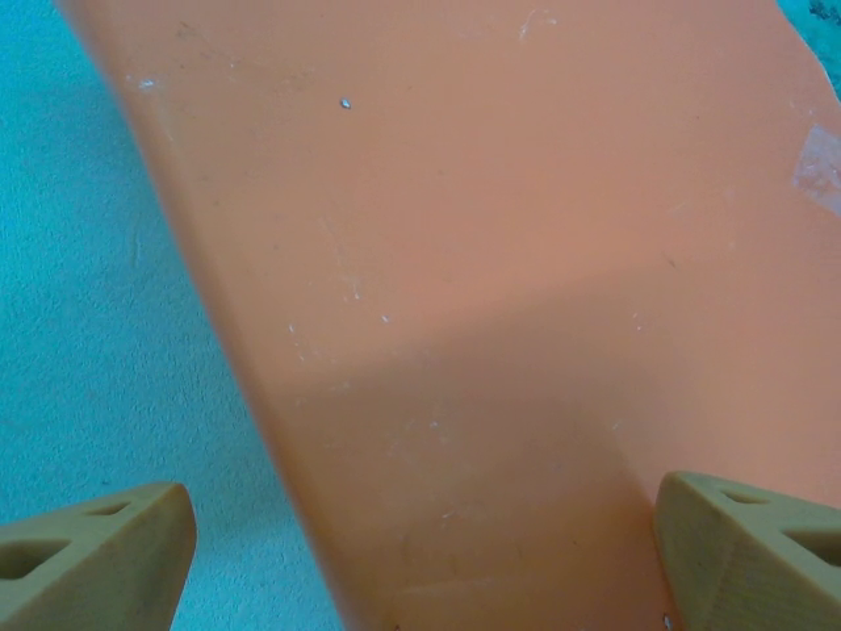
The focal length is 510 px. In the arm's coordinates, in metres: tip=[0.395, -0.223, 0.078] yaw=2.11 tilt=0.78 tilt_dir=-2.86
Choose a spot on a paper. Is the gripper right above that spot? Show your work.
Paper: pixel (486, 303)
Where the gripper would land: (419, 499)
Error right in the image ≈ 0.010 m
Error up in the image ≈ 0.035 m
Image right, in the arm's axes = (cos(yaw), sin(yaw)) = (cos(2.11), sin(2.11)) = (-0.513, 0.858)
Image up, in the arm's axes = (-sin(yaw), cos(yaw)) = (-0.858, -0.513)
Move = error right × image right + error up × image up = 0.010 × (-0.513, 0.858) + 0.035 × (-0.858, -0.513) = (-0.035, -0.009) m
Target = tip + move = (0.395, -0.223) + (-0.035, -0.009) = (0.360, -0.232) m
Length of the move = √((-0.035)² + (-0.009)²) = 0.036 m
Lined up (within 0.02 m)? 0.036 ≥ 0.02, so no
